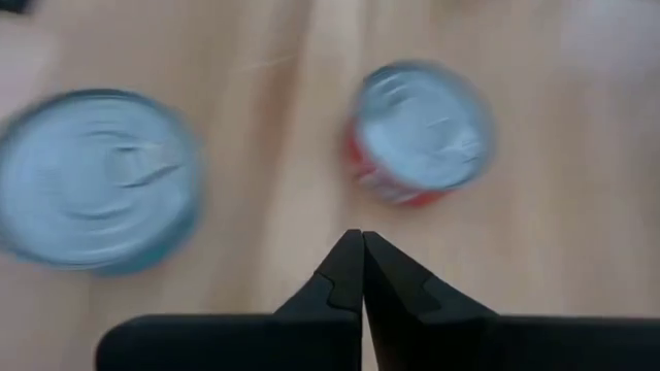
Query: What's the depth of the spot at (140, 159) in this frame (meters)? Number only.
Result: 0.155
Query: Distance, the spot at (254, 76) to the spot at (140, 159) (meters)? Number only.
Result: 0.097
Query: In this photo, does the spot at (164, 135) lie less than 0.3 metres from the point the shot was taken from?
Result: yes
